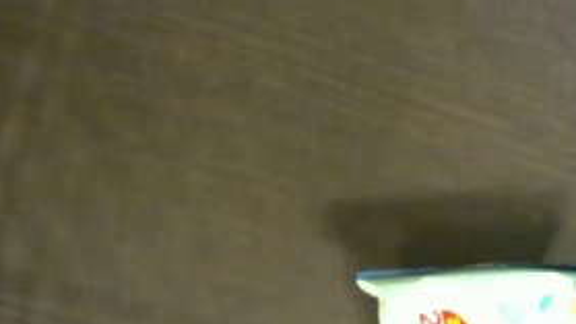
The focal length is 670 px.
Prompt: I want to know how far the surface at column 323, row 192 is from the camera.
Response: Around 374 millimetres

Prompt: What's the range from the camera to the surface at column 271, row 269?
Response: Around 371 millimetres

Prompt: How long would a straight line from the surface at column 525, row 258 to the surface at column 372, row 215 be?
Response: Around 91 millimetres

